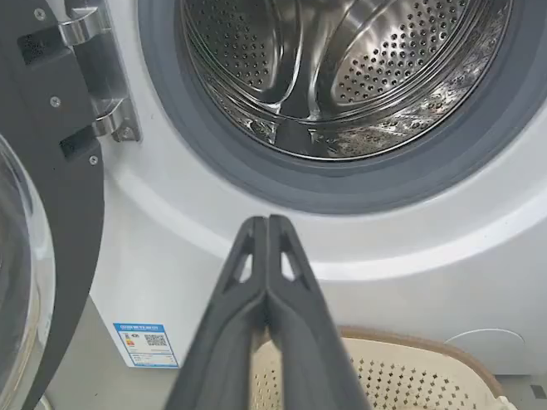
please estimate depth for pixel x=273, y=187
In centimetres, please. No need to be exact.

About 41 centimetres from the camera.

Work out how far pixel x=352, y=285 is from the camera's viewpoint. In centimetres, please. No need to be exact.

Roughly 46 centimetres from the viewpoint.

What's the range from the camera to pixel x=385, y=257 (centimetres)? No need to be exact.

About 45 centimetres.

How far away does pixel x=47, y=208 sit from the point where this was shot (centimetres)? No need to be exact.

Roughly 30 centimetres from the viewpoint.

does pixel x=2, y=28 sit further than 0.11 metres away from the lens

Yes.

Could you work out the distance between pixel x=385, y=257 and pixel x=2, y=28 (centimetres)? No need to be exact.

About 40 centimetres, straight-line.

